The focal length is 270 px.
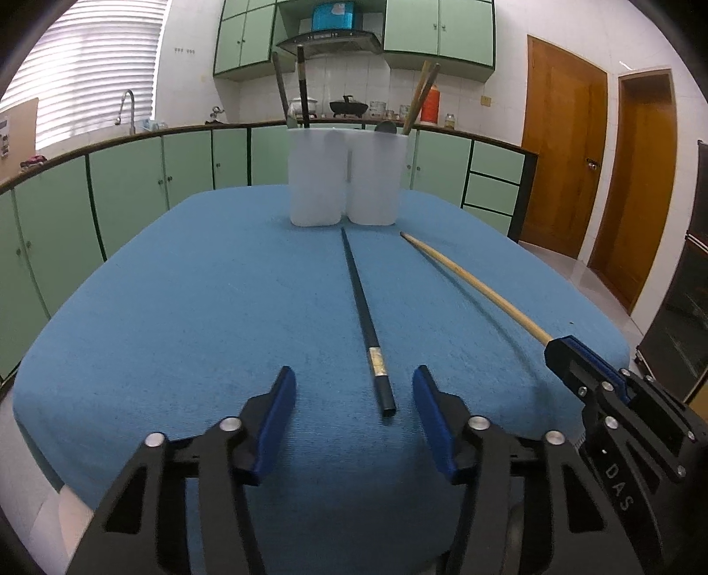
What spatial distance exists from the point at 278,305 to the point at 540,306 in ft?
0.743

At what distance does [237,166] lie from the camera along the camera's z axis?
1.774m

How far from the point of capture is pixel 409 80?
65.11 inches

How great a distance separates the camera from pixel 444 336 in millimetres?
169

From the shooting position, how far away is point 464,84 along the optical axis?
154.7cm

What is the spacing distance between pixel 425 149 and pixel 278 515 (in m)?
1.868

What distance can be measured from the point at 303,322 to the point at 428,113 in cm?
185.2

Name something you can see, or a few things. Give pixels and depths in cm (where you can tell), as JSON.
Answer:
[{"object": "gold band", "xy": [378, 362]}, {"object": "blue cloth-covered counter", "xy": [199, 310], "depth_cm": 17.0}]

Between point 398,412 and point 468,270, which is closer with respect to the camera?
point 398,412

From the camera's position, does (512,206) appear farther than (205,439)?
Yes

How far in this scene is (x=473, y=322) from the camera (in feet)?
0.601

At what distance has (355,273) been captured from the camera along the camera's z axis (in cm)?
22.1

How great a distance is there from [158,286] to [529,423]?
0.284m

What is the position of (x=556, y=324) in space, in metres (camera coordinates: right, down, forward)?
(0.176, 0.020, 0.188)

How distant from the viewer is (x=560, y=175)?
1.680 m

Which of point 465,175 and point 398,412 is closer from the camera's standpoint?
point 398,412

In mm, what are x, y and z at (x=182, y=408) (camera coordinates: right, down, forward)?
(-83, 52, 106)

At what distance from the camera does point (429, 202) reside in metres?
0.517
